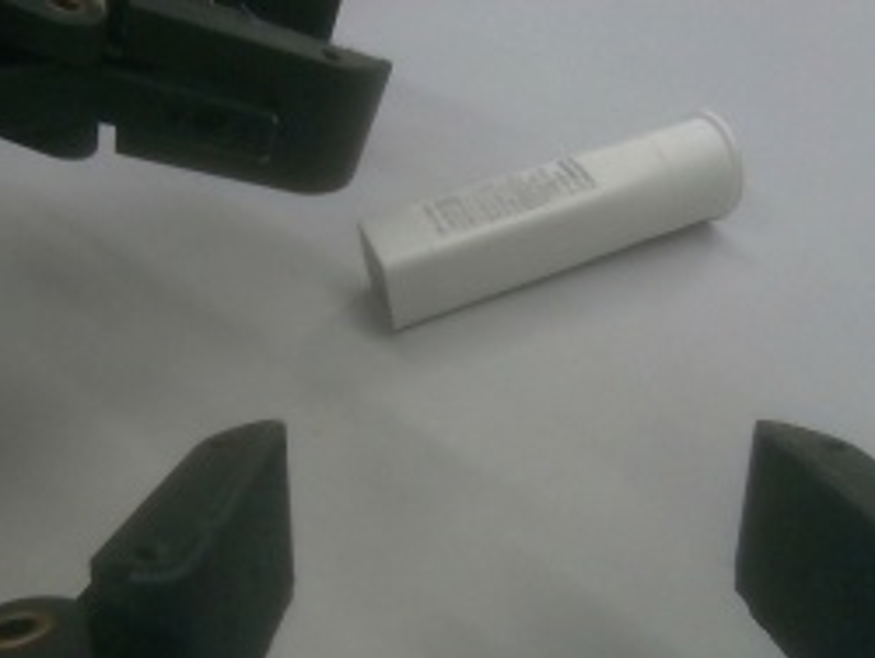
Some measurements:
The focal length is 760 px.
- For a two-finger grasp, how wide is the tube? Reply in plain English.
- 0.024 metres wide.
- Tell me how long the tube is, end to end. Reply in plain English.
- close to 0.090 metres
